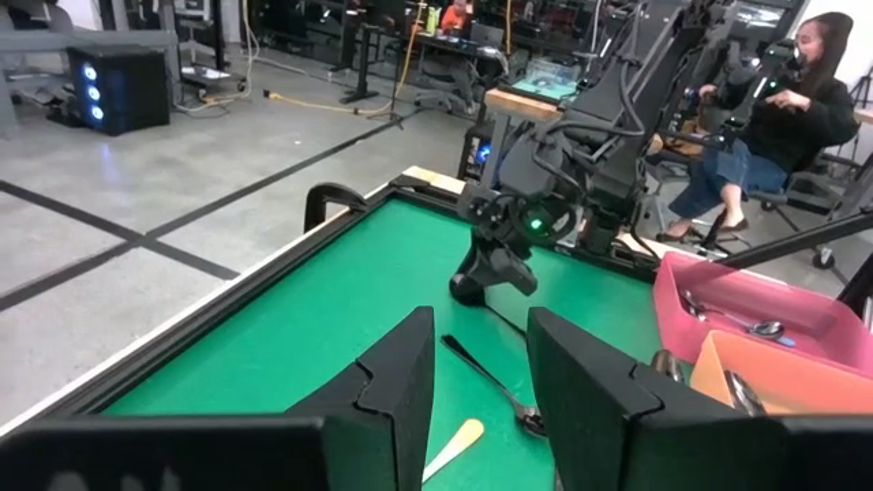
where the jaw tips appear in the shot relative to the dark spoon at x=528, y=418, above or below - Above
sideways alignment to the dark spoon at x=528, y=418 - Right 7.1 cm
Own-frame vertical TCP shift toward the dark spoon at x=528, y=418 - Down
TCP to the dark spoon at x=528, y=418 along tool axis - 24.0 cm
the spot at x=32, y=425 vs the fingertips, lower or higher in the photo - Lower
